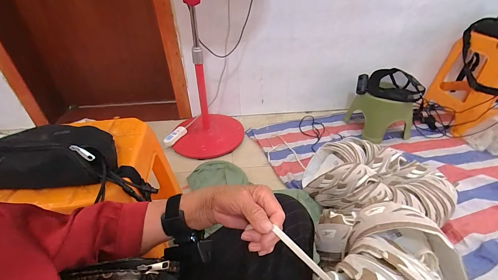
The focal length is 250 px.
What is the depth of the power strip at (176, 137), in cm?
136.0
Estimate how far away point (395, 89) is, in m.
1.226
